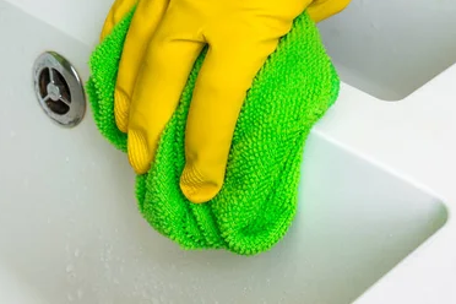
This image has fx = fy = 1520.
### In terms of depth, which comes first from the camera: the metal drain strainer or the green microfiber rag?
The green microfiber rag.

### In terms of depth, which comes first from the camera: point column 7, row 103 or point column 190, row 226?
Point column 190, row 226.

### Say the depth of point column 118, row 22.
78.0 centimeters.

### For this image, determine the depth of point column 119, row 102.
76.5 centimeters.

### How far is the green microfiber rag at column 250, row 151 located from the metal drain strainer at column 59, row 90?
17.4 centimeters.

